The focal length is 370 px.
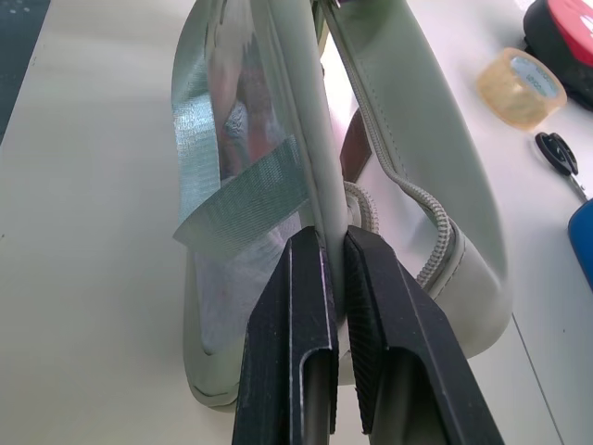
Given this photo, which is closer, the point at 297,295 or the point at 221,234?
the point at 297,295

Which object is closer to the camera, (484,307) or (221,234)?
(484,307)

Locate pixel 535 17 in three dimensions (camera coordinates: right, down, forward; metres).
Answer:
(0.362, -0.309, 0.547)

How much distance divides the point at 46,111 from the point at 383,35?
0.226 m

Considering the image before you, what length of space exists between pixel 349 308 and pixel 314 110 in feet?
0.166

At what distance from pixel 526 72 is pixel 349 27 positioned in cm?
42.5

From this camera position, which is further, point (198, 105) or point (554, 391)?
point (554, 391)

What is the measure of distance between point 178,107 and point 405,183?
15.3 centimetres

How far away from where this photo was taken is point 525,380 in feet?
0.909

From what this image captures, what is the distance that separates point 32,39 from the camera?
0.892ft

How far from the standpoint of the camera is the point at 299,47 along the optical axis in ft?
0.327

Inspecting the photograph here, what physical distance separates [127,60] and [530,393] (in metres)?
0.402

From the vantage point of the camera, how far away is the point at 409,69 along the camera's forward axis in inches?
5.06

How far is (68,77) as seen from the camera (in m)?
0.263

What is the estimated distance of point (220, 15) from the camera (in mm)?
174

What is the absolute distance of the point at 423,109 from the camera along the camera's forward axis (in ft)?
0.403

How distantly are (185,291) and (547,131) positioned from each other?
51.3 cm

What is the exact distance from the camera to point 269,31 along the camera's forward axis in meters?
0.106

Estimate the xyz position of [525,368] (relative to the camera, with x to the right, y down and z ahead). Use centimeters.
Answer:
(18.0, 11.3, 28.3)

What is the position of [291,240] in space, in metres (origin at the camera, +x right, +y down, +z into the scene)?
(0.000, 0.004, 0.084)

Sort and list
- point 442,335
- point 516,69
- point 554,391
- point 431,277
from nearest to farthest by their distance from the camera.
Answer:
point 442,335 → point 431,277 → point 554,391 → point 516,69

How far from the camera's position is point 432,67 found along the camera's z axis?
0.126m

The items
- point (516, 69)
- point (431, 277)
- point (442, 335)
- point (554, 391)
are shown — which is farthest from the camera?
point (516, 69)
